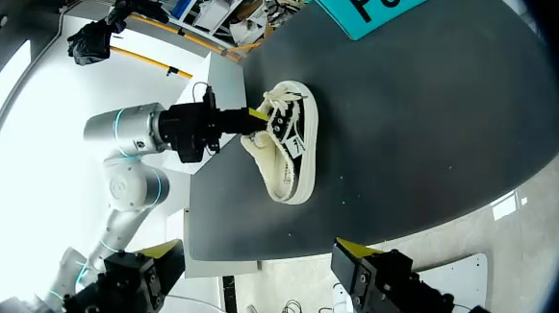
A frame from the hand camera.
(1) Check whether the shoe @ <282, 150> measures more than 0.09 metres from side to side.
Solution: Yes
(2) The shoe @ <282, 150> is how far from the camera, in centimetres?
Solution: 32.6 centimetres
